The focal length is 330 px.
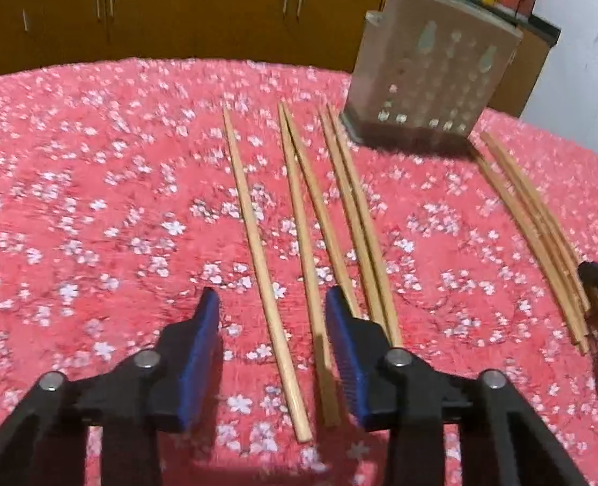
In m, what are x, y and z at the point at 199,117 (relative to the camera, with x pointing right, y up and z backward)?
(-0.086, 0.108, -0.262)

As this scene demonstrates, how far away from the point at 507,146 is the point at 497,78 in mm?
157

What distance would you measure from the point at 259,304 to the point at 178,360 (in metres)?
0.09

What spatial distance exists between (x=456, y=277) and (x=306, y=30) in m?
1.32

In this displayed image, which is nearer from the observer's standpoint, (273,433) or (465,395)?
(465,395)

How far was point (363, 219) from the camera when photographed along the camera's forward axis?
21.5 cm

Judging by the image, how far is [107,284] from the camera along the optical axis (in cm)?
15.3

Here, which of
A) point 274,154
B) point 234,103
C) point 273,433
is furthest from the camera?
point 234,103

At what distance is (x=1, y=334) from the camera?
11.7 centimetres

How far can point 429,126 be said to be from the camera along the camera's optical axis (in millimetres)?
273

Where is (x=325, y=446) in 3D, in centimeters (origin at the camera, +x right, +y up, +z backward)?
(1.4, -9.2, -12.7)

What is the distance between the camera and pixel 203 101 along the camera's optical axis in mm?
280

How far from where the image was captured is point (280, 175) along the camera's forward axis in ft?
0.77

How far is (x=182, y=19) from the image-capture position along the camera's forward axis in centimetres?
102.3

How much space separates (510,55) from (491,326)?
0.23 m

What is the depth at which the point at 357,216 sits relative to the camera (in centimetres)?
21.9

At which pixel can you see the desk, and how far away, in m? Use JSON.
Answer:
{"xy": [60, 188], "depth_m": 0.184}

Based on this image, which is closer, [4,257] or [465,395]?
[465,395]
